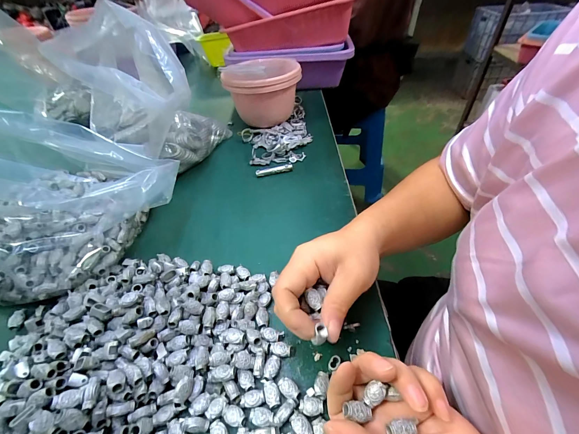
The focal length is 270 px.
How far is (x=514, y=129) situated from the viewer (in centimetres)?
20.5

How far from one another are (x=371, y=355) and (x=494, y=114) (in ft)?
0.768

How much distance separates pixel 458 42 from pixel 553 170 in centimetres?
237.9

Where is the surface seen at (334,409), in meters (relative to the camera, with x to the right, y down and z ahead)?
(0.032, 0.136, 0.193)

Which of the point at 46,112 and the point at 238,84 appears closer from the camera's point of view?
the point at 238,84

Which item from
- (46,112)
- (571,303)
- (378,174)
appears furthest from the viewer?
(378,174)

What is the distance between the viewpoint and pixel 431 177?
31.8 centimetres

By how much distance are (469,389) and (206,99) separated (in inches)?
28.51

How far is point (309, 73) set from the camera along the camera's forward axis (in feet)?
2.030

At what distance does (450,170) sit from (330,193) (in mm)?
158

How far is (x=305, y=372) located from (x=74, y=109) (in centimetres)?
66.0

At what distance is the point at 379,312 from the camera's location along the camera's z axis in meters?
0.273

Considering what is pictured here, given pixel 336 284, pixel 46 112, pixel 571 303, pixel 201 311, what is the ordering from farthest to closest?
pixel 46 112, pixel 201 311, pixel 336 284, pixel 571 303

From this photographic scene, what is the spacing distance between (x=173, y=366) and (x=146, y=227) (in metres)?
0.210

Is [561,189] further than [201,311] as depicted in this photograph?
No

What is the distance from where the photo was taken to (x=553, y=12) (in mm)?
1604

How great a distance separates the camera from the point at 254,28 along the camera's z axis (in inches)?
21.56

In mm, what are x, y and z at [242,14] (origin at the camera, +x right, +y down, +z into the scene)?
(-94, -411, 555)

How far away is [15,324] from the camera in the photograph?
0.284 meters

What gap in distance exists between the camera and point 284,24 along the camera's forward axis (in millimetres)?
534

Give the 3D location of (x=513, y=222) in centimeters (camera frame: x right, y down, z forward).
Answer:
(15.8, 0.4, 19.2)

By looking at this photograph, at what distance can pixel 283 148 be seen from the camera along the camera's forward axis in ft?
1.578
